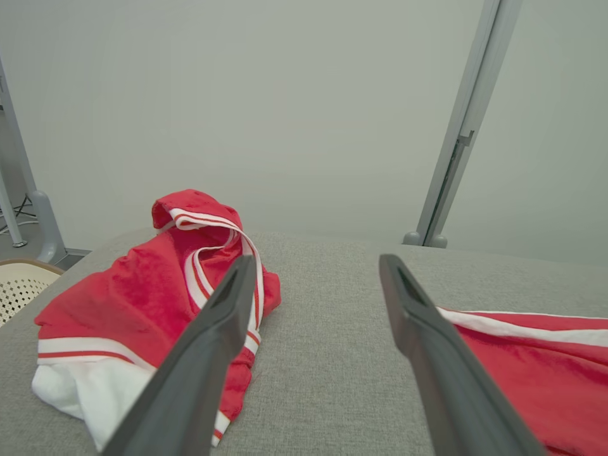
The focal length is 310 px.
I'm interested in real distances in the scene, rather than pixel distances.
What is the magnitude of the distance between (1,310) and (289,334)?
0.83m

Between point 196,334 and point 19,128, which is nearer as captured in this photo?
point 196,334

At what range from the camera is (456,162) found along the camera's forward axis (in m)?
0.71

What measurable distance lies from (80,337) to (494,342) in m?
0.33

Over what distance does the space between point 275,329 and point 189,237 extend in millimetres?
112

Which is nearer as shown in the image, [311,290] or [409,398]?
[409,398]

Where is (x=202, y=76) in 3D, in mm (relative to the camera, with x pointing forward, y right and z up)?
(658, -207, 309)

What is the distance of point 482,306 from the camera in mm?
326

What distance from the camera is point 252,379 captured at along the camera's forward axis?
0.23 m

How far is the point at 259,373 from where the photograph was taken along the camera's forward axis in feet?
0.78

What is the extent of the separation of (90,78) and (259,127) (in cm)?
36.0

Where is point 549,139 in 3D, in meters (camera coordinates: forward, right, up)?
(0.654, 0.547, 0.200)

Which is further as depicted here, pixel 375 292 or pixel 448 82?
pixel 448 82

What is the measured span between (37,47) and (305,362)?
0.83 meters

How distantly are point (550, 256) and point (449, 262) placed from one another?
58.3 cm

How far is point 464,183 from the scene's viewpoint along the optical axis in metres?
0.72

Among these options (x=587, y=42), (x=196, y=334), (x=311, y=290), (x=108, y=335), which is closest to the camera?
(x=196, y=334)

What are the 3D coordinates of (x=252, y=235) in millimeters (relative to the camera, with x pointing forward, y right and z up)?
(452, -73, -11)

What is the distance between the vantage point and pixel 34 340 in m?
0.27

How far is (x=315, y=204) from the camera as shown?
769 mm

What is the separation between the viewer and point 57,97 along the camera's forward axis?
0.69 meters

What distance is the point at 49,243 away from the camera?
0.86 meters

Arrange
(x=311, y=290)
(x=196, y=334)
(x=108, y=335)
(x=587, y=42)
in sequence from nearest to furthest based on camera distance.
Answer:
(x=196, y=334), (x=108, y=335), (x=311, y=290), (x=587, y=42)
